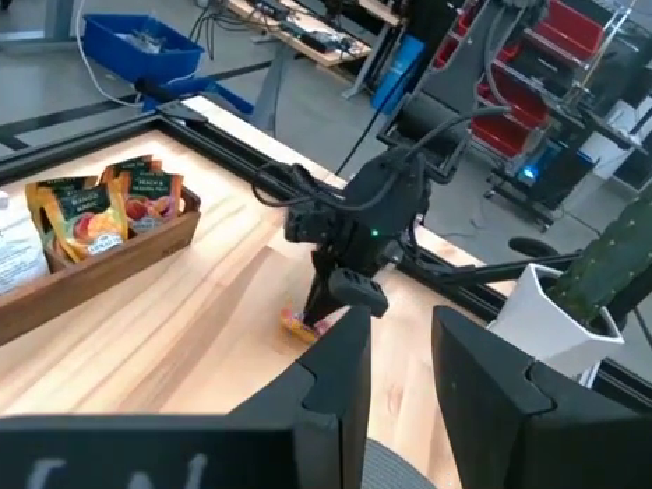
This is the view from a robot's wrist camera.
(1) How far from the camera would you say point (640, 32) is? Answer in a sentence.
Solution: I'd say 376.2 cm.
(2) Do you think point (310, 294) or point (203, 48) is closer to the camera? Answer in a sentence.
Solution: Point (310, 294) is nearer the lens.
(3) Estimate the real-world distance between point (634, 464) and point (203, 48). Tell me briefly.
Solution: Looks like 342.0 cm.
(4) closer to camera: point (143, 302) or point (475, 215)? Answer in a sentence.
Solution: It's point (143, 302).
